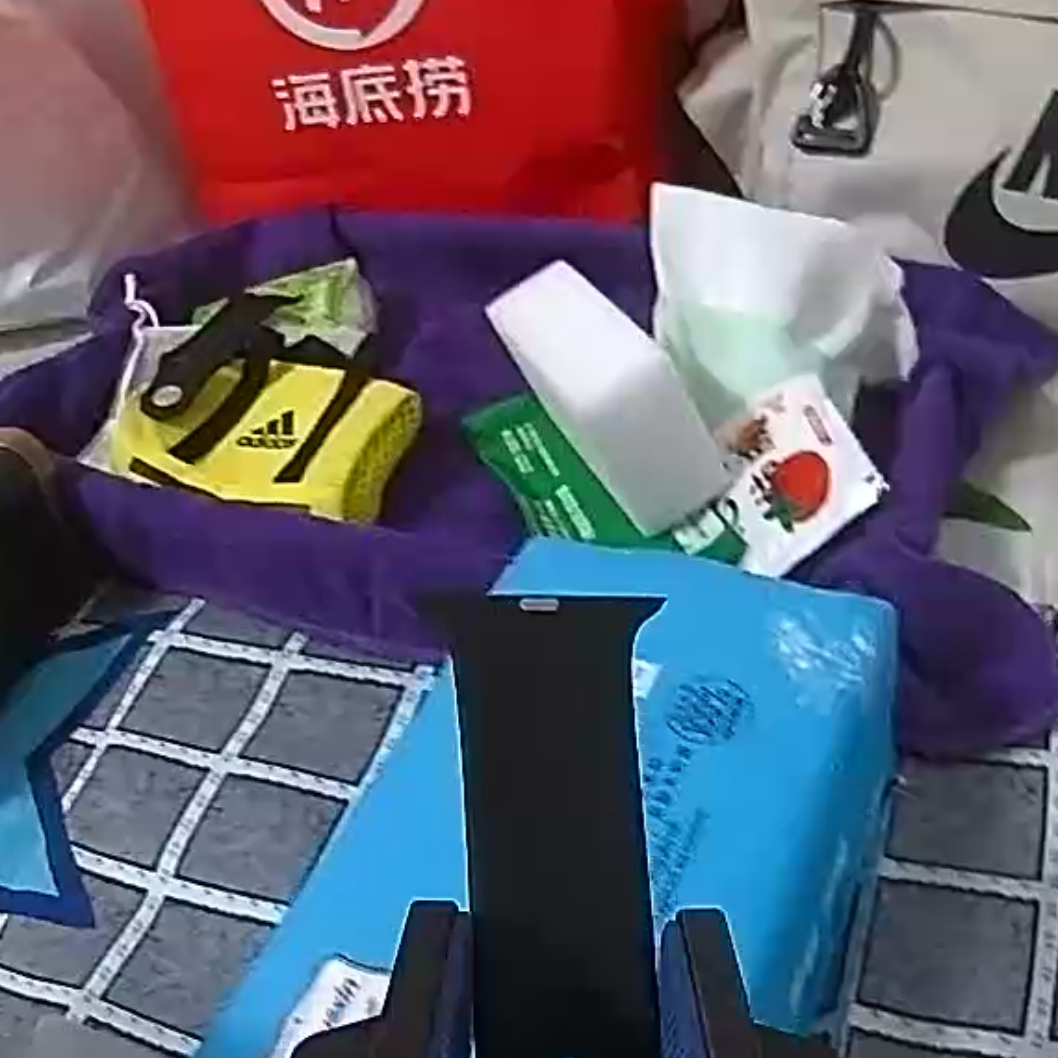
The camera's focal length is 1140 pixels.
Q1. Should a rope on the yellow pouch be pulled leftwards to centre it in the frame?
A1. no

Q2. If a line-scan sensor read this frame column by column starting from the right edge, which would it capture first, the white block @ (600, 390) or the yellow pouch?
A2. the white block

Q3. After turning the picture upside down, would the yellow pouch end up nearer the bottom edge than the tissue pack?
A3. yes

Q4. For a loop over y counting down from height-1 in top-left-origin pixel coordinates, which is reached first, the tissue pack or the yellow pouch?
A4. the tissue pack

